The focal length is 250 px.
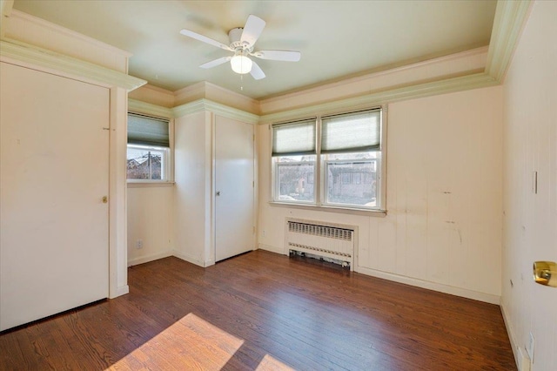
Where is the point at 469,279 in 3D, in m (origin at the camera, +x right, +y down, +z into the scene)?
(2.00, 0.99, 2.64)

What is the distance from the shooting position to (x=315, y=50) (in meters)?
2.67

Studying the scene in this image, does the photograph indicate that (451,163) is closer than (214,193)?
Yes

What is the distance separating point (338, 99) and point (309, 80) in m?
0.49

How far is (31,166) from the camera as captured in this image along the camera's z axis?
2.12 m

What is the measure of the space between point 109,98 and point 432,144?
3472 millimetres

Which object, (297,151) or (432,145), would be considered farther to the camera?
(297,151)

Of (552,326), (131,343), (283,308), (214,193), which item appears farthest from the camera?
(214,193)

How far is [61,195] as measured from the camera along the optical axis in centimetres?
228

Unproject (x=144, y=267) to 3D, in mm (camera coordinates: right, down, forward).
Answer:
(-1856, 1135, 3494)

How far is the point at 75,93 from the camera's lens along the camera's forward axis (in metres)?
2.35

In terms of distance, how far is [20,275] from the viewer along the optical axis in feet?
6.88

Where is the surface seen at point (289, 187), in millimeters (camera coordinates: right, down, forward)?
(179, 36, 4172)

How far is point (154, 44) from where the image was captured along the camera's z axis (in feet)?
8.47

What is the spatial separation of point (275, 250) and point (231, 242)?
0.77 m

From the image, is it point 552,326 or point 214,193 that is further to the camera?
point 214,193

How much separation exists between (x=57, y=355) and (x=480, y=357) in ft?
9.83

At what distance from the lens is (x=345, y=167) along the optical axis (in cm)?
357

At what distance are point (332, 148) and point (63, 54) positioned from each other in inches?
121

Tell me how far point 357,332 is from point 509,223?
1549 millimetres

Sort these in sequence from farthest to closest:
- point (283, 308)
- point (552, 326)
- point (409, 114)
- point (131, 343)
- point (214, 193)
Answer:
point (214, 193)
point (409, 114)
point (283, 308)
point (131, 343)
point (552, 326)

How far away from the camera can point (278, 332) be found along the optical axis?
2.09 m

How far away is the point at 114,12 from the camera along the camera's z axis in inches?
81.9
